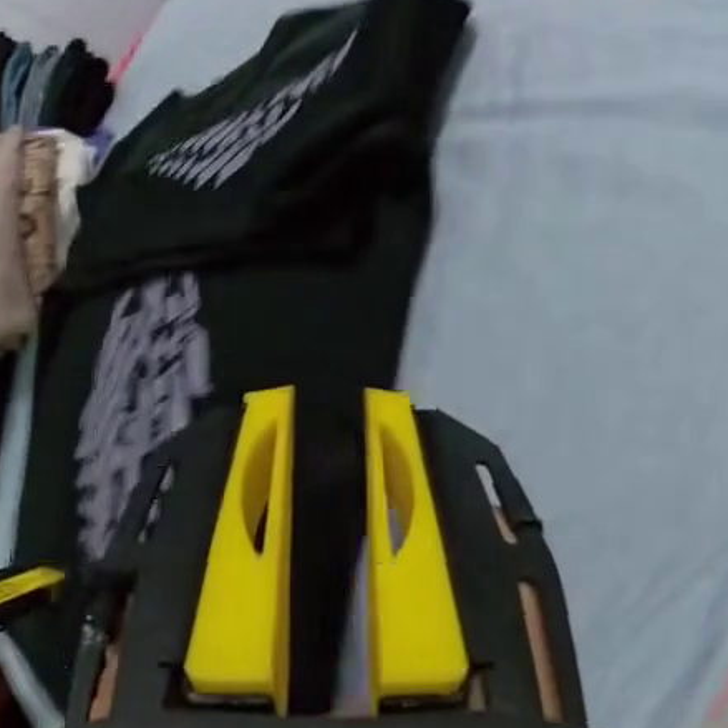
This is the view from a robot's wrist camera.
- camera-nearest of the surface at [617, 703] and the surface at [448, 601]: The surface at [448, 601]
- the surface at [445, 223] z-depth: 0.28 metres
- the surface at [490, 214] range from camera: 0.27 metres
